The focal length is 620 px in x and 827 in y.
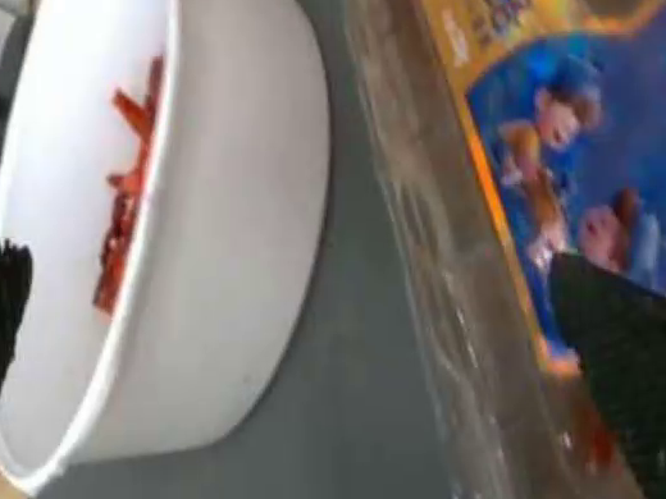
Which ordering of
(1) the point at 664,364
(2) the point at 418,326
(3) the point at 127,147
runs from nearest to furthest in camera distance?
1. (1) the point at 664,364
2. (2) the point at 418,326
3. (3) the point at 127,147

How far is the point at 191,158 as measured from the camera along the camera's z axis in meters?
0.211

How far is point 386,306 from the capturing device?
9.41 inches

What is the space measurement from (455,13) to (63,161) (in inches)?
10.60

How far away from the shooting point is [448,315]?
21.9 cm

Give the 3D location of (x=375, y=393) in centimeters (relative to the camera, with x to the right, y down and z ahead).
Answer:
(1.5, 4.0, 23.6)

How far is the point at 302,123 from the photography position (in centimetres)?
26.9

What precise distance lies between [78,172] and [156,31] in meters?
0.088

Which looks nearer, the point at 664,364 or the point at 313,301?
the point at 664,364

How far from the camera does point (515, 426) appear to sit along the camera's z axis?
19.6 centimetres

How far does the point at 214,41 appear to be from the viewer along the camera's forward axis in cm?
23.0

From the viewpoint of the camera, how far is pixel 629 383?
10.4 cm

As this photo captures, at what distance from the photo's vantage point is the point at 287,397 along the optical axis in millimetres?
268

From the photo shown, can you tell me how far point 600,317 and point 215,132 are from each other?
147 mm

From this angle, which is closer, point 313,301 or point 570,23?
point 570,23

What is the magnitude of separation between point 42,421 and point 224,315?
0.144 meters

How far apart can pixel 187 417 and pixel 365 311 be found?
0.260 ft

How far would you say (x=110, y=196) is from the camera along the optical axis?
1.323 feet

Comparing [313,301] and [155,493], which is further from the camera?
[155,493]

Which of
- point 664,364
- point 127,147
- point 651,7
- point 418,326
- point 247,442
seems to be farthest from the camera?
point 127,147

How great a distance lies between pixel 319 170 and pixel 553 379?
0.121 m

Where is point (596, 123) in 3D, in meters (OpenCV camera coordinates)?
(0.073, -0.026, 0.186)

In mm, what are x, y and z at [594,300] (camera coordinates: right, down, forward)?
(44, 7, 113)
